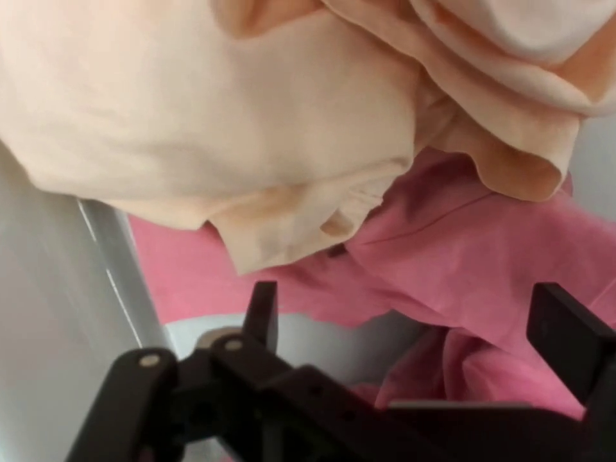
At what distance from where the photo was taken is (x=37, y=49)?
140 millimetres

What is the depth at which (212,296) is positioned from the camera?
23.1 centimetres

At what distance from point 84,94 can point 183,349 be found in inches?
5.86

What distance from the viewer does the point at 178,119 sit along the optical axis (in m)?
0.140

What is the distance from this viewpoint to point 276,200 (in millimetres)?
166

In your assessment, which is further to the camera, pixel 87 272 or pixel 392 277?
pixel 87 272

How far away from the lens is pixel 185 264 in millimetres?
226

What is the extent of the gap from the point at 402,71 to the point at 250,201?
0.219ft

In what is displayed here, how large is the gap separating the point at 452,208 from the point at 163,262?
13.4 centimetres

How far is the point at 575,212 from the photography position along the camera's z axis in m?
0.177

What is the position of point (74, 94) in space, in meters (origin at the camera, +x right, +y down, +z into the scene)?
(-0.070, -0.041, 0.142)

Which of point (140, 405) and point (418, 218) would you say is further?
point (418, 218)

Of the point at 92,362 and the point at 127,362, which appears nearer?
the point at 127,362

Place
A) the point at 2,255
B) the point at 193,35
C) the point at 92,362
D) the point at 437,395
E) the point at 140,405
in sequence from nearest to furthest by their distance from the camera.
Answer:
the point at 140,405, the point at 193,35, the point at 2,255, the point at 92,362, the point at 437,395

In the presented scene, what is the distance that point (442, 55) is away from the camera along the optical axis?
0.446ft

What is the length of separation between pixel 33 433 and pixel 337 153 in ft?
0.444

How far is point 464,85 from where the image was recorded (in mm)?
141

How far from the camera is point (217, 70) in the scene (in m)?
0.135

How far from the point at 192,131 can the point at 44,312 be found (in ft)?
0.319

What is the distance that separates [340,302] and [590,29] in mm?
136

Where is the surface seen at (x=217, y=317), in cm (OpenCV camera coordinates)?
(-4.7, 4.5, 24.8)

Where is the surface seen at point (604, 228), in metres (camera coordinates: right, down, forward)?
(0.110, -0.001, 0.173)

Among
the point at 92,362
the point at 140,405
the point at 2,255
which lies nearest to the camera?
the point at 140,405
